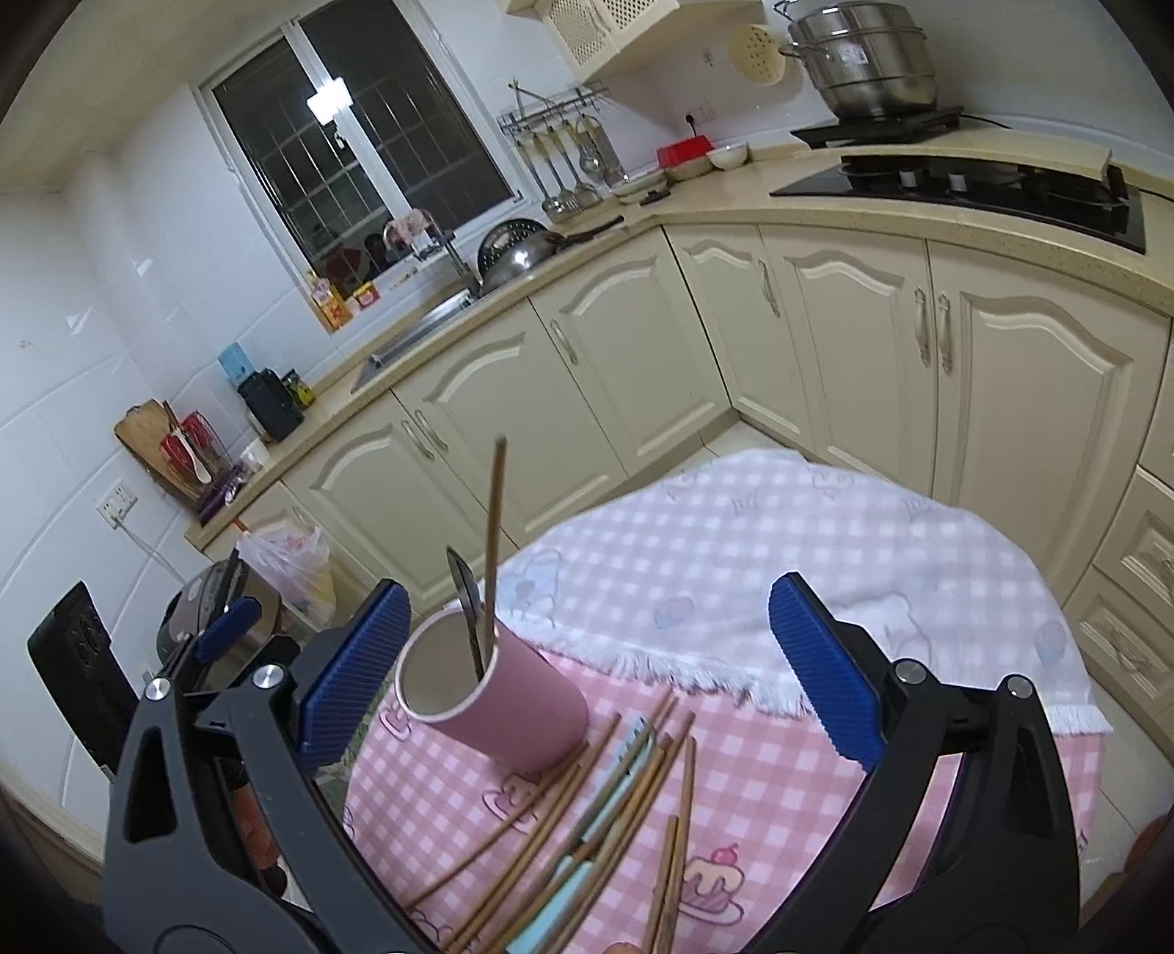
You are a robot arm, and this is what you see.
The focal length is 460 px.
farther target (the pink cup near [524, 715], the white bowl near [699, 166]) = white bowl
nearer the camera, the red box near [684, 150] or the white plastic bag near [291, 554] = white plastic bag
